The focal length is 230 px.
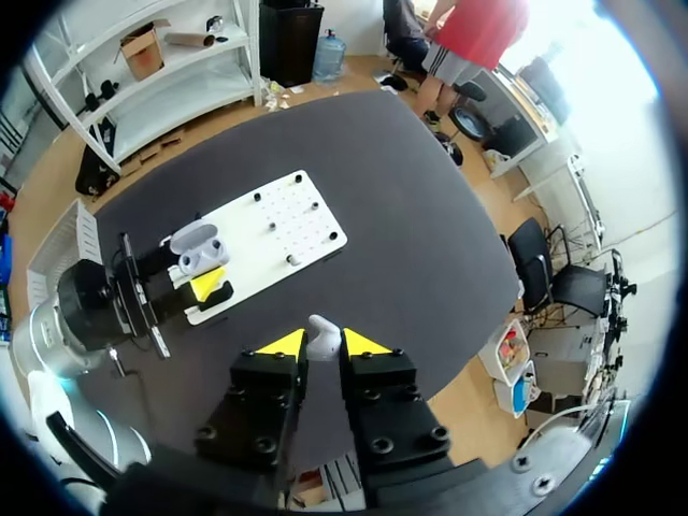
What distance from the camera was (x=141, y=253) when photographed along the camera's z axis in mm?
314

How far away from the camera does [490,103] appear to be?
133.3 centimetres

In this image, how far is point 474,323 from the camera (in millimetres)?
394

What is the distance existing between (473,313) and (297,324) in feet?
1.175

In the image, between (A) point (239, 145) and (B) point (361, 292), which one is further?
(A) point (239, 145)

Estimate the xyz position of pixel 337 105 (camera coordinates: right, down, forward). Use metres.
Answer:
(0.015, -0.347, 0.467)

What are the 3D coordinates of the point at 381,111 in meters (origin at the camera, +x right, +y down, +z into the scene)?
(0.128, -0.353, 0.488)

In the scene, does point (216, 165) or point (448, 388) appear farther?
point (448, 388)

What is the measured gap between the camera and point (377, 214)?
0.410 meters

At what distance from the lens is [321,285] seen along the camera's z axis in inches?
14.21

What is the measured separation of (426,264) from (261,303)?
30.0 cm

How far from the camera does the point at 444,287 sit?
0.399 metres

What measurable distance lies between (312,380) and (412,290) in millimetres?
231

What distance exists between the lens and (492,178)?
151.7 cm

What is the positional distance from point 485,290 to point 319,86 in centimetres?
176.4

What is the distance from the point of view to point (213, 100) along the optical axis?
3.606ft

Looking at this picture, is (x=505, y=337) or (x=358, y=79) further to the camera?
(x=358, y=79)

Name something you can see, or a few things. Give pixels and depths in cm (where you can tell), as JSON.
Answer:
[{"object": "small white earbud", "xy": [321, 329]}, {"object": "board", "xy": [285, 227], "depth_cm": 36.8}, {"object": "case", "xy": [198, 249], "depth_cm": 18.0}]
